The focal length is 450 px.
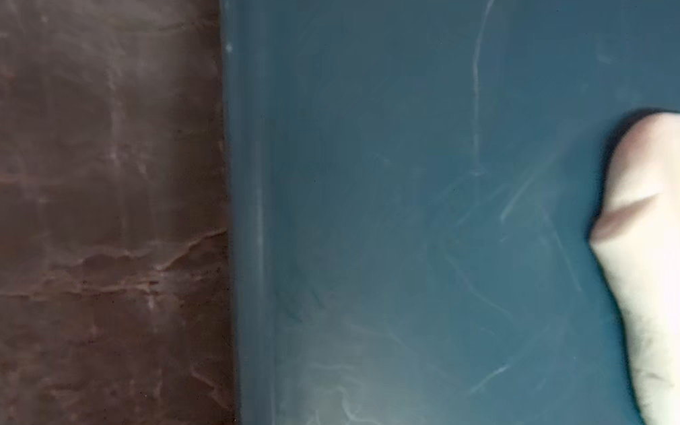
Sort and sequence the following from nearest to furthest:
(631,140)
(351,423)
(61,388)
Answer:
(61,388) → (351,423) → (631,140)

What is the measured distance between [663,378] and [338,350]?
0.273ft

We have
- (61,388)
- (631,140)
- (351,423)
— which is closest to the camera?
(61,388)

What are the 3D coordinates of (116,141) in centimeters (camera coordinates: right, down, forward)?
(-4.4, -1.3, 8.4)

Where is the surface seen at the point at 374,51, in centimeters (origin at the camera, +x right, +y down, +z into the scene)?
(0.6, -3.1, 9.8)

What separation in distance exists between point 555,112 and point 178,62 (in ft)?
0.28

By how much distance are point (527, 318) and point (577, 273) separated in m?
0.02

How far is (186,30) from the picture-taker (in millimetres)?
89

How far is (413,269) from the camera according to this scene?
0.342 ft

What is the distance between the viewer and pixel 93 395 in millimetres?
83

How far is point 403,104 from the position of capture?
3.98 inches

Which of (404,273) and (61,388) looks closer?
(61,388)

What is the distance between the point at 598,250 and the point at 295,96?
0.08 meters

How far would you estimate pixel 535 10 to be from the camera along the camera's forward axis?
0.368 ft

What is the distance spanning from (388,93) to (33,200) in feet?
0.24

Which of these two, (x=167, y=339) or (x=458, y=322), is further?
(x=458, y=322)

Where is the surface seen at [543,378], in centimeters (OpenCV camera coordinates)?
(4.7, 3.8, 11.9)

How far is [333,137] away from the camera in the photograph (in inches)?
3.80

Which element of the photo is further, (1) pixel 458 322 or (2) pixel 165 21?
(1) pixel 458 322

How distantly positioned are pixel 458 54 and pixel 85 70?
0.08 metres

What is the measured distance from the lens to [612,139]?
12.2 centimetres

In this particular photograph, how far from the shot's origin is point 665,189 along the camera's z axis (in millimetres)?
122

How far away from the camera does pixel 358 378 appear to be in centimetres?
10.1
